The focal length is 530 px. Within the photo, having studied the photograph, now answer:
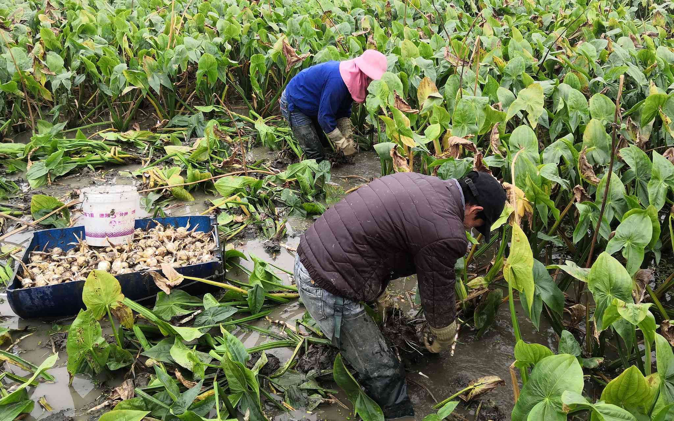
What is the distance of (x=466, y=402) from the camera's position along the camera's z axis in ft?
7.99

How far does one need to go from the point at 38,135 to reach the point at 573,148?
14.1ft

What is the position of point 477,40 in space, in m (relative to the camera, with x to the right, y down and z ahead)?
(0.99, -1.20, 3.72)

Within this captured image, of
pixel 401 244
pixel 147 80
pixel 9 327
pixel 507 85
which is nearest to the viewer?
pixel 401 244

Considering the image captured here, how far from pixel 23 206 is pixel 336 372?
9.44 feet

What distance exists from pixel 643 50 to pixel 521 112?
4.34ft

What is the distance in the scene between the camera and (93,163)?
179 inches

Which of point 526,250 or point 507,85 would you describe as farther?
point 507,85

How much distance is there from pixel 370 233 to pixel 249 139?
10.2 ft

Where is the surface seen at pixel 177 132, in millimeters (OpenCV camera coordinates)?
(-1517, -744, 5016)

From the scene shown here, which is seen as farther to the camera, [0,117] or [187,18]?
[187,18]

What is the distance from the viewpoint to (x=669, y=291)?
3.06 metres

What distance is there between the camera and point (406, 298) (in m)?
3.13

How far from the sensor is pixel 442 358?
2.74 metres

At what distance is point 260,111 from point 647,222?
4.20m

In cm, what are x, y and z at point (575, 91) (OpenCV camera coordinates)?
(147, -74, 326)

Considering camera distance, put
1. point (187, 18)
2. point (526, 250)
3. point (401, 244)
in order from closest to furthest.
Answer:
point (526, 250), point (401, 244), point (187, 18)

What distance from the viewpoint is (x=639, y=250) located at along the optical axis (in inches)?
87.4

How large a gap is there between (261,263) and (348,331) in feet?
2.96

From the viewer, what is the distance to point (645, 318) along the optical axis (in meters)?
1.80

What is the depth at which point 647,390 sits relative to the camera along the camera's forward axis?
1618 millimetres

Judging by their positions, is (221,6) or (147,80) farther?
(221,6)

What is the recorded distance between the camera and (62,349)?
264 cm
